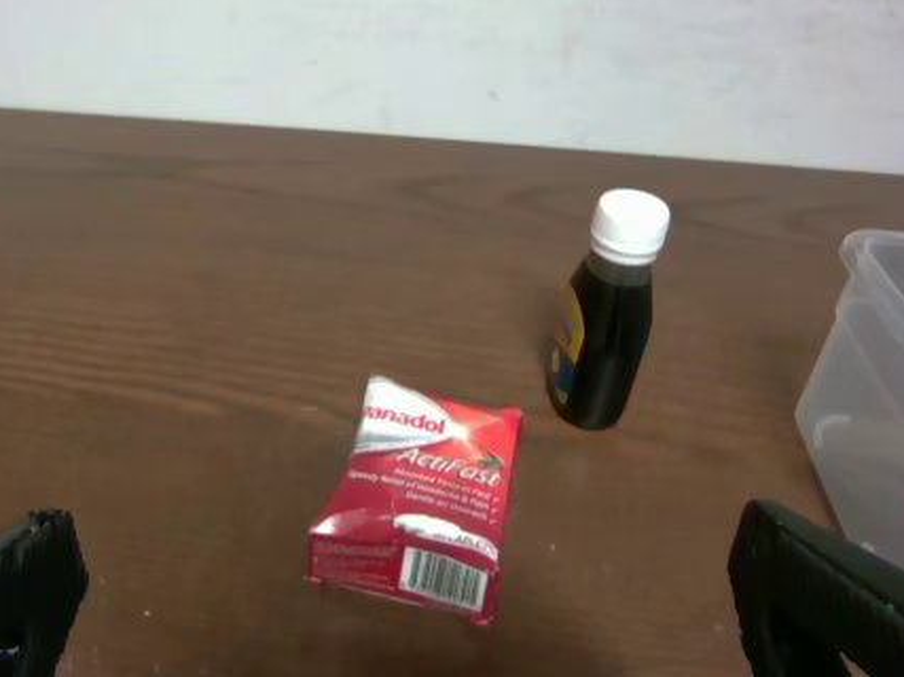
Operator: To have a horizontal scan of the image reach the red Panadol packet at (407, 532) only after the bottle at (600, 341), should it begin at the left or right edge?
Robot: right
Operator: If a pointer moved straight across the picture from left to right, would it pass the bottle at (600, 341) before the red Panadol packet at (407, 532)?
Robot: no
